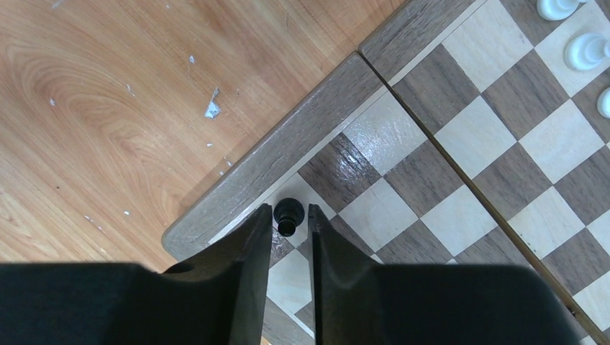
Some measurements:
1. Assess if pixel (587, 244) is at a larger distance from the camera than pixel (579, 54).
Yes
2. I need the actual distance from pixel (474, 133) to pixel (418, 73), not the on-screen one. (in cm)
Approximately 4 cm
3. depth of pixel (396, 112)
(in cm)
Approximately 15 cm
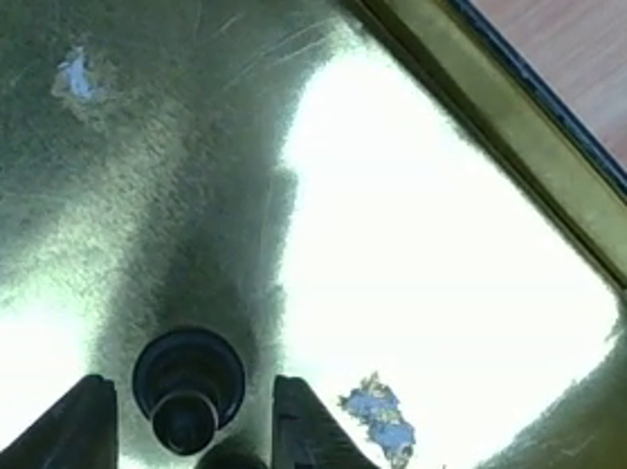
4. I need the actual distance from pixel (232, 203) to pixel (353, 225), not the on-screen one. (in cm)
Approximately 2 cm
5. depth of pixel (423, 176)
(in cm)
Approximately 17 cm
